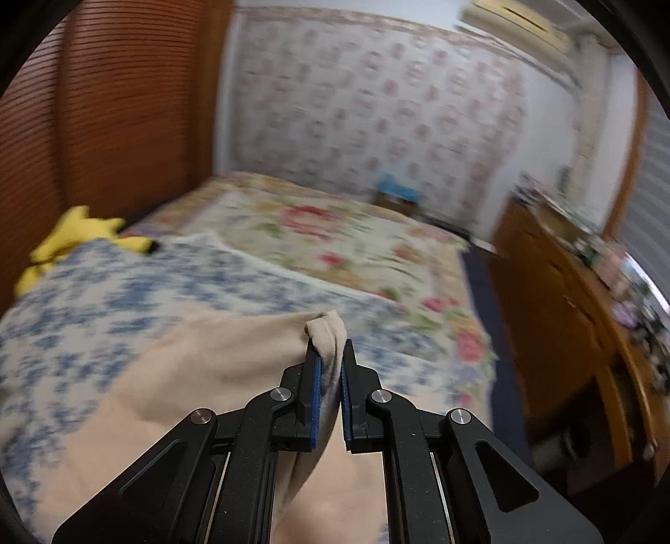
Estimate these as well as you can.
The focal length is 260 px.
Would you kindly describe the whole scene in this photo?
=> This is a bedroom seen from behind a pair of black gripper jaws, which are holding up a fold of beige cloth. The cloth lies on a bed with floral coverings, and a patterned curtain hangs behind it. A wooden slatted piece of furniture stands on the left, and a wooden desk or dresser with assorted items on top is on the right.
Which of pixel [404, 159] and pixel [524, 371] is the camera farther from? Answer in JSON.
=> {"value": "pixel [404, 159]"}
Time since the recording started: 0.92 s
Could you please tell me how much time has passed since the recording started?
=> 0.92 s
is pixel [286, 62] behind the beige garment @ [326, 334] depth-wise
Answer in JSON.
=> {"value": true}
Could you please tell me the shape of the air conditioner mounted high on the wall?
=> It is a long, roughly rectangular box shape.
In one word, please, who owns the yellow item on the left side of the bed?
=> Unknown
